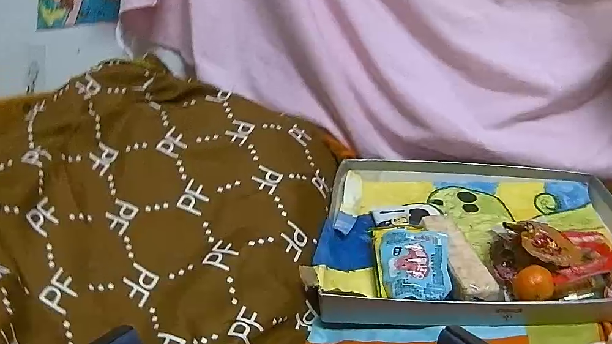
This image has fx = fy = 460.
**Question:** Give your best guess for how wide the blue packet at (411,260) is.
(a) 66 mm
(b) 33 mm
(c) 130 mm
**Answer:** a

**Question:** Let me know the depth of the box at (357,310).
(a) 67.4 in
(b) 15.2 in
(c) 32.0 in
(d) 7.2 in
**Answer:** b

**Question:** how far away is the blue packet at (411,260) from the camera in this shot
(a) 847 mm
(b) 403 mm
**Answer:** b

